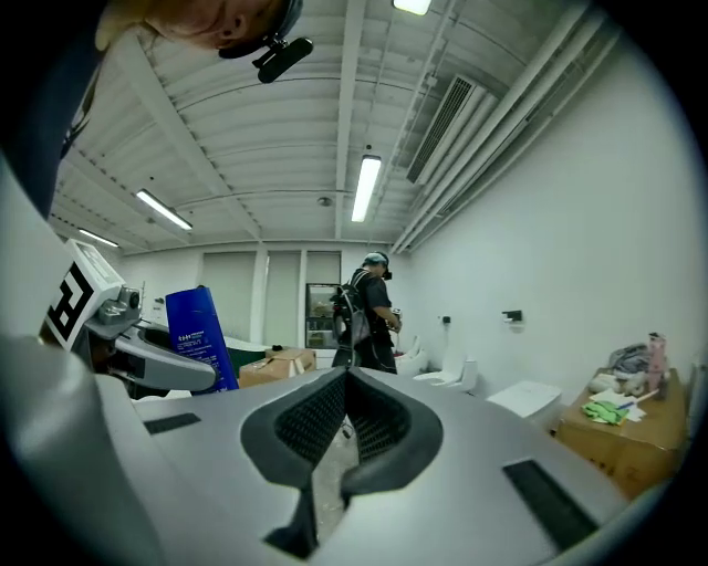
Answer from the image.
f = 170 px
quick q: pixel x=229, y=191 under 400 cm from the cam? yes
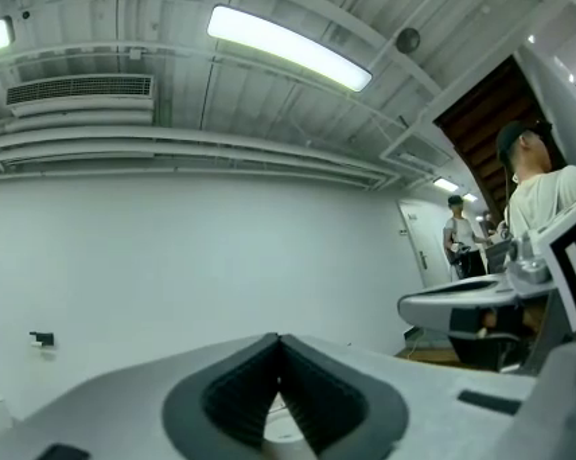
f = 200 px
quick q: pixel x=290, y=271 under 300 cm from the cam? yes
